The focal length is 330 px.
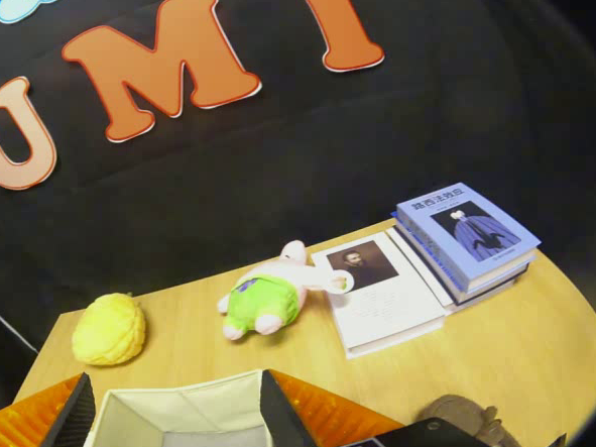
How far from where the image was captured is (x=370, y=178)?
785mm

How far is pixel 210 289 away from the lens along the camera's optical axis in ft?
2.31

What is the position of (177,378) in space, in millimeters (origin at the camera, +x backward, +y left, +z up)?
(-480, 185, -307)

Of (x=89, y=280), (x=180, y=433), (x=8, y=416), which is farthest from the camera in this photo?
(x=89, y=280)

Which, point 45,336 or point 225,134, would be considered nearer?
point 225,134

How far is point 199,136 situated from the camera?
658 mm

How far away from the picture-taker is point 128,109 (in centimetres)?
59.3

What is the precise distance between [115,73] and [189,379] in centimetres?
70.3

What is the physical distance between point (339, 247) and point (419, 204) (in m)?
0.19

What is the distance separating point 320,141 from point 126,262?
1.953 ft

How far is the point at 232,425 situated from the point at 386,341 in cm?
25.5

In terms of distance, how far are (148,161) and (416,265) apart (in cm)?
59.5

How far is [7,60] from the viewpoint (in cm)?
44.9

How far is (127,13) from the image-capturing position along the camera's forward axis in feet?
1.61

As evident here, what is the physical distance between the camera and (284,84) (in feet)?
2.11

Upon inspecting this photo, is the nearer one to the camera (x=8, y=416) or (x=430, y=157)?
(x=8, y=416)

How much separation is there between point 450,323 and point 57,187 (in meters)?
0.88

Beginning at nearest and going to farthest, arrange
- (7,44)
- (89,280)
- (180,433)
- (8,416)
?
(8,416), (180,433), (7,44), (89,280)

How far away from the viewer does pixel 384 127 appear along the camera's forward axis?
733 millimetres

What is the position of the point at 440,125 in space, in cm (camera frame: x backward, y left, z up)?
(-75.6, -38.4, 27.4)

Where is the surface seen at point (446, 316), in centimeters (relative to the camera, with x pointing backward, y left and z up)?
(-48.2, -25.5, -15.8)

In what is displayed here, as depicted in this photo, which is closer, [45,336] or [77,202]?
[77,202]

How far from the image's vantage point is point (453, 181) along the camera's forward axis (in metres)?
0.83
